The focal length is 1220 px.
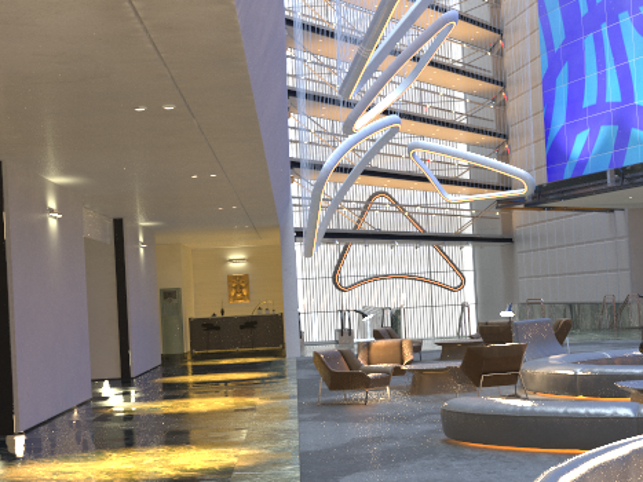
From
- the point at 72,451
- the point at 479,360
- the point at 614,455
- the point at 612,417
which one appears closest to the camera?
the point at 614,455

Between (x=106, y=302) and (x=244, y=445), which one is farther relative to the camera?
(x=106, y=302)

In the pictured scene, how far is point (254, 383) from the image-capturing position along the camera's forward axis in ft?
73.3

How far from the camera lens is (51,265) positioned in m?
17.8

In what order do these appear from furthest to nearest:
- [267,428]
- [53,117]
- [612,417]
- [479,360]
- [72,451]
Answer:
[479,360] → [267,428] → [72,451] → [53,117] → [612,417]

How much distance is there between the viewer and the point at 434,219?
2103 inches

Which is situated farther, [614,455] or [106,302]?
[106,302]

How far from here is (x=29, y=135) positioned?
13442 mm

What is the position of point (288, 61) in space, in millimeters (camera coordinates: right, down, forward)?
(-1198, -6505, 44511)

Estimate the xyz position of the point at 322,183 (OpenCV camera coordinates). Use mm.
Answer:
(37, -1504, 32340)

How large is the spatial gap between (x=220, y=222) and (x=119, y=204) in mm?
6754

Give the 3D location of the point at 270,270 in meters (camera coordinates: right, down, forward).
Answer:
(-1.80, 1.05, 43.01)

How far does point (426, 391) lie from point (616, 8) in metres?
22.7

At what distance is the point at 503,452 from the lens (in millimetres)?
11124

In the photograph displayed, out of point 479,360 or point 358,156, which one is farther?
point 358,156

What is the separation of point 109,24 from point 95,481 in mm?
4291

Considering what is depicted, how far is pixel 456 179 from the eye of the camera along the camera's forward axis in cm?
5535

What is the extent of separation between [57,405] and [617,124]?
2430 cm

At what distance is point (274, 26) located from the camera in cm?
1100

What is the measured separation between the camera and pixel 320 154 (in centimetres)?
4589

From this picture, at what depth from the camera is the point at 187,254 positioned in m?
41.3

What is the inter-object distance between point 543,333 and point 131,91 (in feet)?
32.9

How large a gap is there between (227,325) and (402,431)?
84.0 feet
